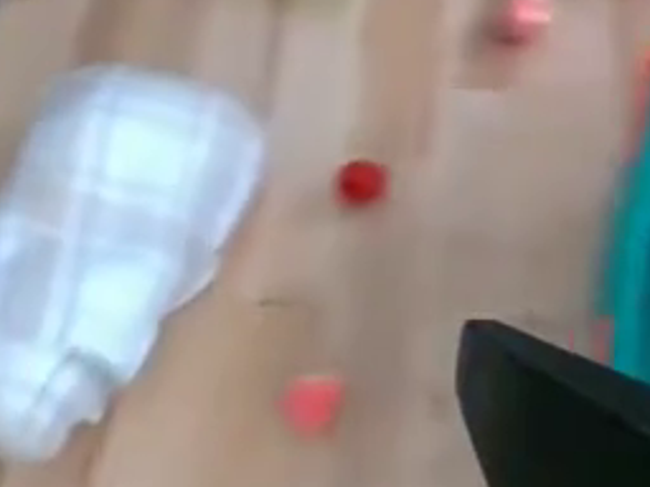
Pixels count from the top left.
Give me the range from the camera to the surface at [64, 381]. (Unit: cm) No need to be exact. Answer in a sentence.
Looking through the camera, the surface at [64, 381] is about 34 cm away.

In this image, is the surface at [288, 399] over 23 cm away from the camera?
Yes

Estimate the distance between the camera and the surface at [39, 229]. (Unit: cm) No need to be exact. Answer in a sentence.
The z-distance from the camera to the surface at [39, 229] is 35 cm.

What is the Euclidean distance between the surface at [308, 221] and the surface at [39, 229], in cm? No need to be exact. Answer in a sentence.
Measured in 3D, the distance from the surface at [308, 221] to the surface at [39, 229] is 14 cm.

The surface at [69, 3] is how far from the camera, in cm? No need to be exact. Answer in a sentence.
The surface at [69, 3] lies at roughly 47 cm from the camera.

